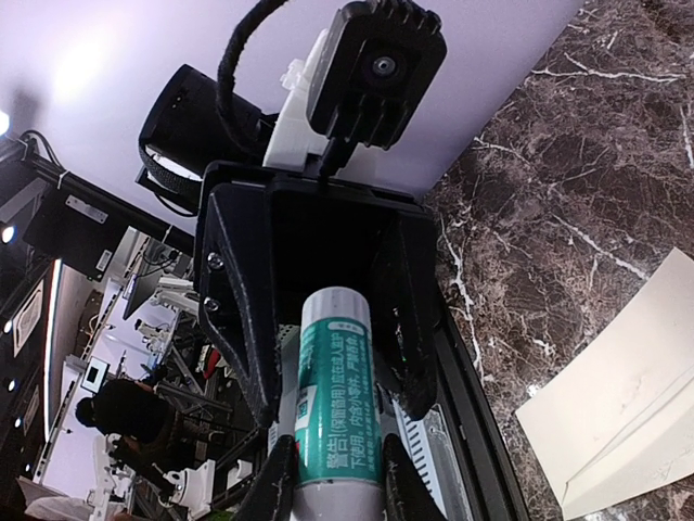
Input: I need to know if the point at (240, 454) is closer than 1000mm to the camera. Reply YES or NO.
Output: YES.
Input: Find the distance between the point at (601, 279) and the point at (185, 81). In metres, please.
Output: 0.378m.
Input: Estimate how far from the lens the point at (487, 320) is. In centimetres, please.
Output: 40.5cm.
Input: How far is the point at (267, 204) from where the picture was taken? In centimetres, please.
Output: 12.8cm.
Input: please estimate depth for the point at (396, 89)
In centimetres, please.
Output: 11.4cm.
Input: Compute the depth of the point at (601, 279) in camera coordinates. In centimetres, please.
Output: 29.6cm.
